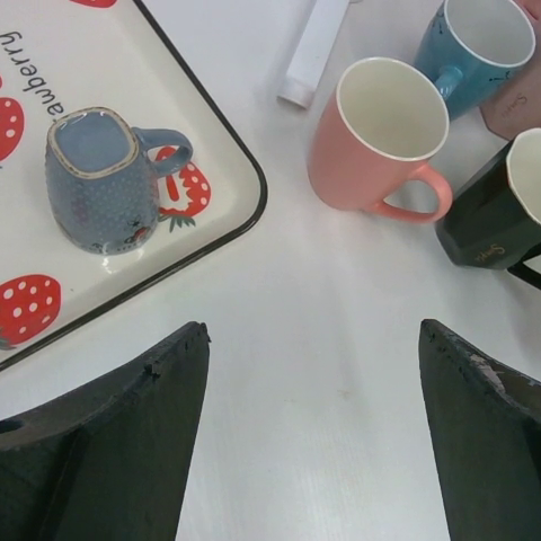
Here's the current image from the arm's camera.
Identify the one closer to the camera: the grey-blue mug seen at 103,174 or the blue mug seen at 478,42.
the grey-blue mug
width of the glossy ceramic pink mug seen at 382,126? Say it as you would aloud.
eight centimetres
need width of the grey-blue mug seen at 103,174
Say it as you would aloud.
seven centimetres
